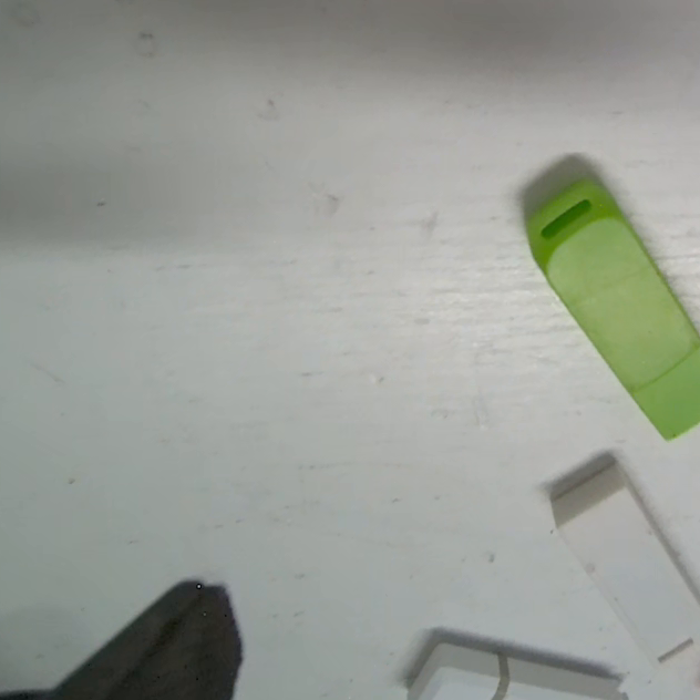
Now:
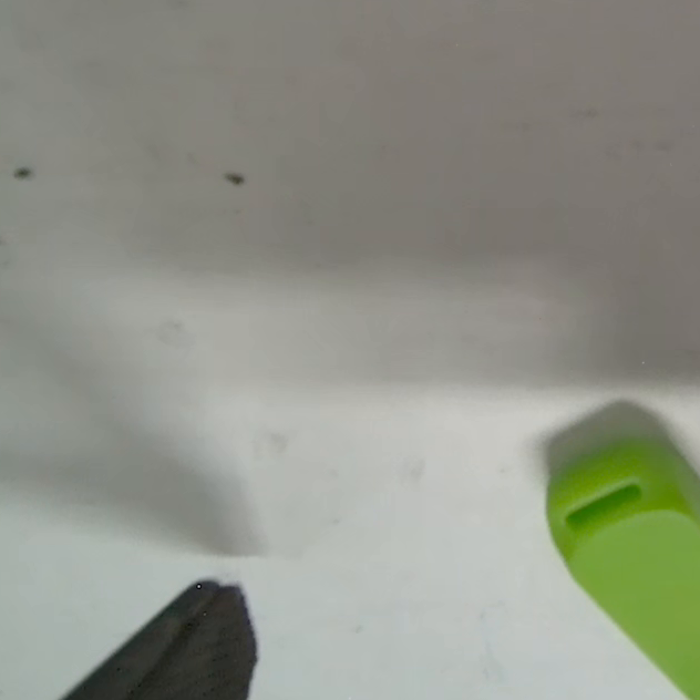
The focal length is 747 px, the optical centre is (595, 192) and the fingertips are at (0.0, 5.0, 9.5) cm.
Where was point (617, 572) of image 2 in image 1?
[577, 279]
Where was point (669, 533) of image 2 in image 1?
[612, 240]
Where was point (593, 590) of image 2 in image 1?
[561, 297]
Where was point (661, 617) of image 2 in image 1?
[609, 315]
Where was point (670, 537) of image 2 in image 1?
[613, 245]
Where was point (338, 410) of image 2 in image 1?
[377, 172]
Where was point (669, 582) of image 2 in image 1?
[613, 281]
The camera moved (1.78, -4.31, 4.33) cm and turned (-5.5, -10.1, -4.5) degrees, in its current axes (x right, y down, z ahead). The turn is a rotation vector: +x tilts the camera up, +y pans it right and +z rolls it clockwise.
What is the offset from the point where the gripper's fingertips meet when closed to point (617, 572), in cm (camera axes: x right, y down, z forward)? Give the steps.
In image 1: (577, 279)
Lens distortion: small
Corrected for the turn = (577, 279) rotated by (5.5, 10.1, 4.5) degrees = (705, 211)
Parallax in y = 211 - 572 = -361 px
Pixels from centre = 211 - 192 = 19 px
Depth = (focal length × move down - pixels from centre × move ahead) / parallax = (747 × (-4.31) - 19 × 4.33) / (-361) = (-3219.57 - 82.27) / (-361) = -3301.84 / (-361) = 9.1 cm
Right of the camera ≈ 0.3 cm
Down from the camera ≈ 4.4 cm
Offset = (right, down, depth) - fingertips = (0.3, 4.4, 9.1) - (0.0, 5.0, 9.5) = (0.3, -0.6, -0.4) cm
Between the fingers? yes
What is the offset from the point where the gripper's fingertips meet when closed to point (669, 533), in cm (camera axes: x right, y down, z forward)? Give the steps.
In image 1: (612, 240)
Lens distortion: small
Corrected for the turn = (612, 240) rotated by (5.5, 10.1, 4.5) degrees = (744, 175)
Parallax in y = 175 - 533 = -358 px
Pixels from centre = 175 - 192 = -17 px
Depth = (focal length × move down - pixels from centre × move ahead) / parallax = (747 × (-4.31) - (-17) × 4.33) / (-358) = (-3219.57 - (-73.61)) / (-358) = -3145.96 / (-358) = 8.8 cm
Right of the camera ≈ 0.9 cm
Down from the camera ≈ 3.8 cm
Offset = (right, down, depth) - fingertips = (0.9, 3.8, 8.8) - (0.0, 5.0, 9.5) = (0.9, -1.2, -0.7) cm
Between the fingers? maybe
